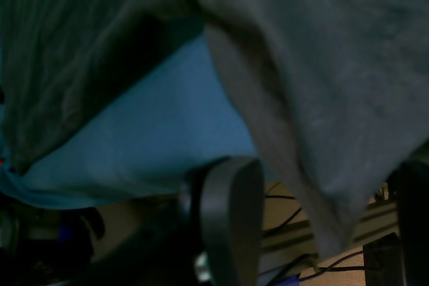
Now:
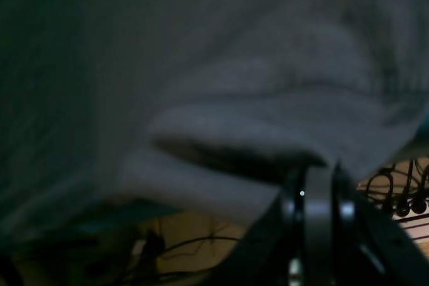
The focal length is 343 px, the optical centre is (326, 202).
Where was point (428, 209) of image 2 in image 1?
out of view
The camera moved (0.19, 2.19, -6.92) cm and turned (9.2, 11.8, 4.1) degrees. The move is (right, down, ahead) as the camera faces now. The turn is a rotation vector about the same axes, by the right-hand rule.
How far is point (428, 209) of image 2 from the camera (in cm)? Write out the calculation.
Same point in image 1: out of view, so can't triangulate
Depth by eye ≈ 84.8 cm
